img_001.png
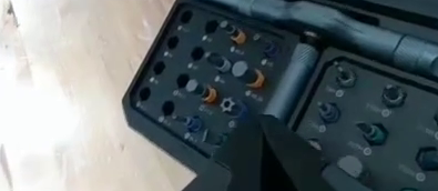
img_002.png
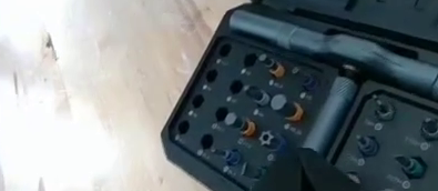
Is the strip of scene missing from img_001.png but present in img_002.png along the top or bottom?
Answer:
top
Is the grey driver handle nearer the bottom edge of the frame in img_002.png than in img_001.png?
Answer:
yes
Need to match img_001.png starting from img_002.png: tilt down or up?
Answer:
down
